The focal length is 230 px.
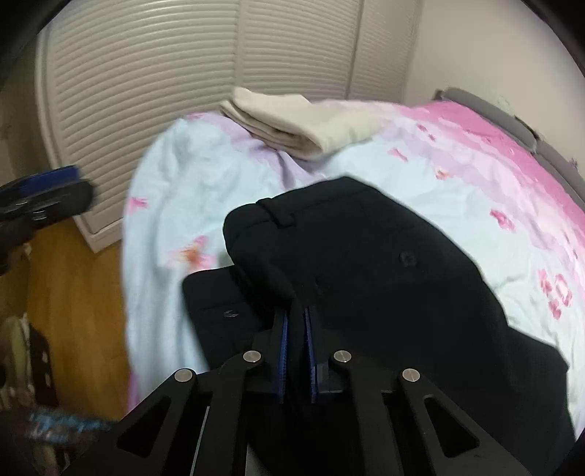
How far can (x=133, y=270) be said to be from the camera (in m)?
0.23

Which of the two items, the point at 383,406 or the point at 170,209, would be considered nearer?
the point at 383,406

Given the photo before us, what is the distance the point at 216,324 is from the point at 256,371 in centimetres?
7.5

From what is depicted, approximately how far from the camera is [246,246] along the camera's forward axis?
6.13 inches

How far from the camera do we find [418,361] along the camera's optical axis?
117 mm

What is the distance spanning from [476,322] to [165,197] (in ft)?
1.22

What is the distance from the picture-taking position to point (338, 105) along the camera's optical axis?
616 mm

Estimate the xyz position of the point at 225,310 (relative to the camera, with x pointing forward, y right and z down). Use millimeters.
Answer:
(143, -47, 39)

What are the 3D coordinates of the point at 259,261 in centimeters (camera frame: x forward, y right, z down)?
(14.5, -2.3, 0.5)

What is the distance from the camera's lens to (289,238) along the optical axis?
6.39 inches

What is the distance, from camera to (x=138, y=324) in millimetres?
168

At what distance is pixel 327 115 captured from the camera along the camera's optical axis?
0.36m

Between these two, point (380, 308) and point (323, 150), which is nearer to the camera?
point (380, 308)

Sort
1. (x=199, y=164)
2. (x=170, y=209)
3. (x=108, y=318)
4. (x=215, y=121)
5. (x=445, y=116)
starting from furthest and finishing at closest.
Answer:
(x=445, y=116), (x=108, y=318), (x=215, y=121), (x=199, y=164), (x=170, y=209)

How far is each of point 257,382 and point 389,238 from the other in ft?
0.48

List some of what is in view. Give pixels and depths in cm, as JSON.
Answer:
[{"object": "black pants", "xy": [366, 264], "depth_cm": 15.4}]

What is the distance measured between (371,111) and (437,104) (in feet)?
2.93

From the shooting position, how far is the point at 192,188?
0.880 feet
